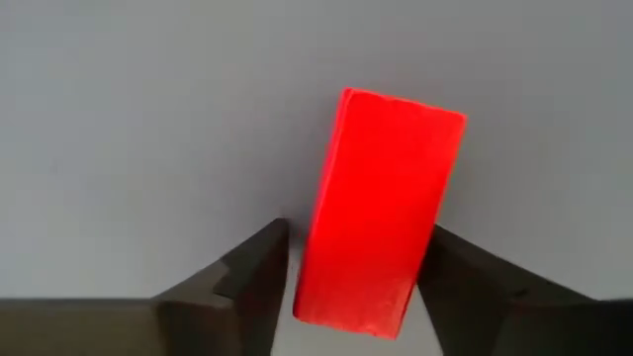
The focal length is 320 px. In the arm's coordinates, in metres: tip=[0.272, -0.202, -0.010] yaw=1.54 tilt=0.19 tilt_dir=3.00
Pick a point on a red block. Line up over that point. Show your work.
Red block: pixel (381, 202)
Where the gripper would land: (348, 237)
Gap right in the image ≈ 0.005 m
Gap up in the image ≈ 0.018 m
Image right, in the arm's axes = (cos(yaw), sin(yaw)) = (cos(1.54), sin(1.54)) = (0.031, 1.000)
Image up, in the arm's axes = (-sin(yaw), cos(yaw)) = (-1.000, 0.031)
Move = gap right * image right + gap up * image up = 0.005 * (0.031, 1.000) + 0.018 * (-1.000, 0.031) = (-0.018, 0.006) m
Target = tip + move = (0.272, -0.202) + (-0.018, 0.006) = (0.254, -0.196) m
Length of the move = sqrt((-0.018)^2 + 0.006^2) = 0.019 m
Lined up to begin with (within 0.02 m)? 0.019 < 0.02, so yes
